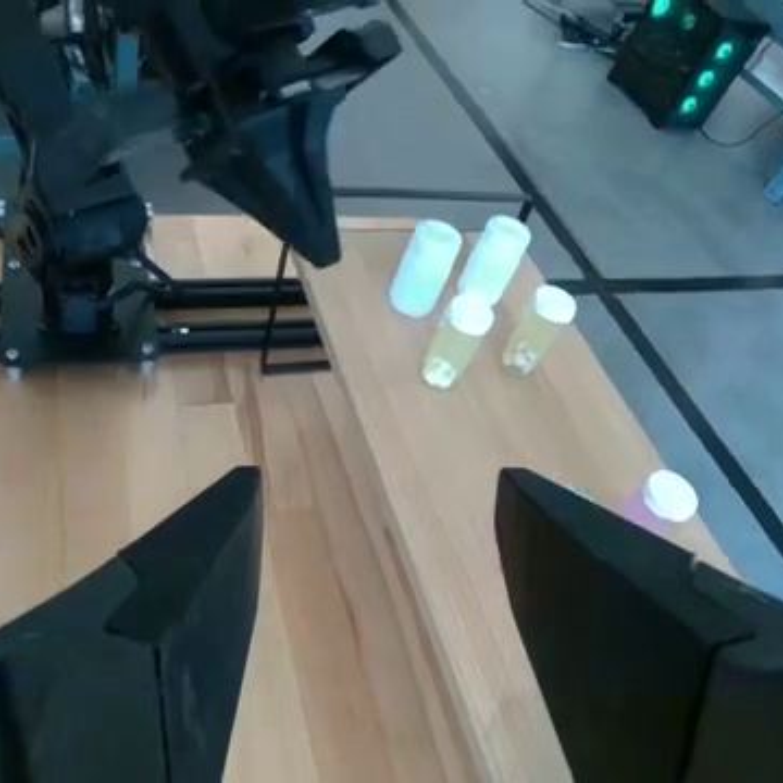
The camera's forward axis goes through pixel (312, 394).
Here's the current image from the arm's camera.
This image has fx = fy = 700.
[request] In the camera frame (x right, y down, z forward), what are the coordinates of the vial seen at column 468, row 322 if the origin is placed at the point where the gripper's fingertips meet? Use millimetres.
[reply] (83, -55, 310)
